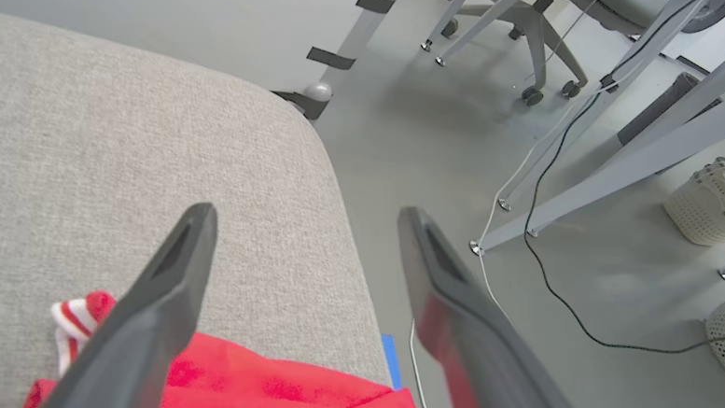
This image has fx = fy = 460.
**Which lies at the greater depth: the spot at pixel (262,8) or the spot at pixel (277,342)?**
The spot at pixel (262,8).

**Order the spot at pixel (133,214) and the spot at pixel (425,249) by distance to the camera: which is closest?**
The spot at pixel (425,249).

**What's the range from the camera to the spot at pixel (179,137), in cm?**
29.7 cm.

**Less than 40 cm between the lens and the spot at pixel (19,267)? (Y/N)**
Y.

